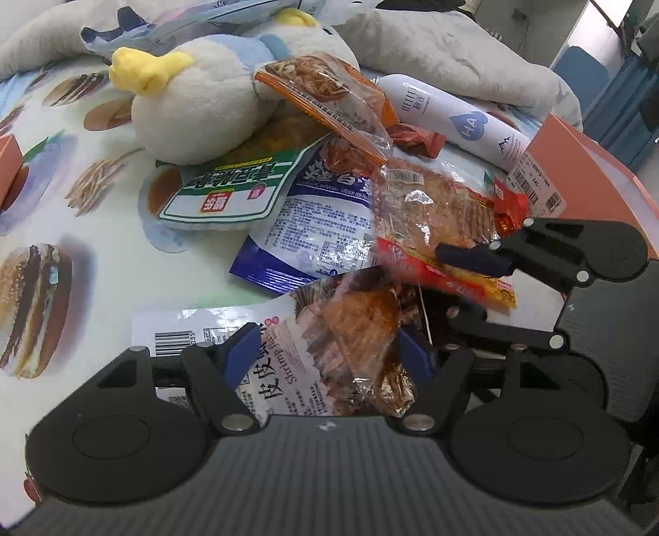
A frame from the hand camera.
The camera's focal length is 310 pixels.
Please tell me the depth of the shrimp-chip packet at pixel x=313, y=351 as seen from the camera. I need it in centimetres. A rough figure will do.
around 15 cm
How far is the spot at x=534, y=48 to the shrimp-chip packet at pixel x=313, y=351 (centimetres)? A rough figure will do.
around 230 cm
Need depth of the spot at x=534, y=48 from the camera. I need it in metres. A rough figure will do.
around 1.33 m
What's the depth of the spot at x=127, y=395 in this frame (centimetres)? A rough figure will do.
around 6 cm
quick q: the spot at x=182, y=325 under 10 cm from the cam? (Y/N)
N
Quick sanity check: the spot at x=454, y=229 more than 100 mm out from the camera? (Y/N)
Y
